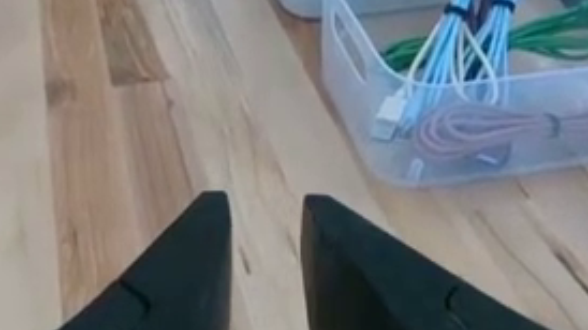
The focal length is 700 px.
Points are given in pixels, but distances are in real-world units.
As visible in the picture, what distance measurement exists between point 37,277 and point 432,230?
208mm

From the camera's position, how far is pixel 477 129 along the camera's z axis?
38.6 cm

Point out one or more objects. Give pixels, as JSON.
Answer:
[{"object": "clear bin", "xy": [522, 65]}]

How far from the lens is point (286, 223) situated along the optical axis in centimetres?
38.1

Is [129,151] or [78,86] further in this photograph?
[78,86]

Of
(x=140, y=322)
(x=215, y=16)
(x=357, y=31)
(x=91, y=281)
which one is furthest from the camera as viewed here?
(x=215, y=16)

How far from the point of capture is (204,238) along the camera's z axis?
3.43 inches

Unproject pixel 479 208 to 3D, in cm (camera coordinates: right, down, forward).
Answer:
(10.0, 2.3, 40.3)

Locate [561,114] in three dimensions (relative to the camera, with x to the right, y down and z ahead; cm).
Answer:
(14.1, -2.8, 39.3)

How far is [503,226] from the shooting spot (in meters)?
0.396

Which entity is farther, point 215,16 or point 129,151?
point 215,16

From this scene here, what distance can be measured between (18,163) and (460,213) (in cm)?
25.2

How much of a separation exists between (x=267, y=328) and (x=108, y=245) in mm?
93

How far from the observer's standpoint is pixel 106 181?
38.9cm

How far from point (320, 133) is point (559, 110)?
0.132m

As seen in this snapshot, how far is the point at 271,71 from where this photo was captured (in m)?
0.472

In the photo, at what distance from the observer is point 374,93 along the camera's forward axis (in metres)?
0.378

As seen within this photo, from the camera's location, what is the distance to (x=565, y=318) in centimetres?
36.0
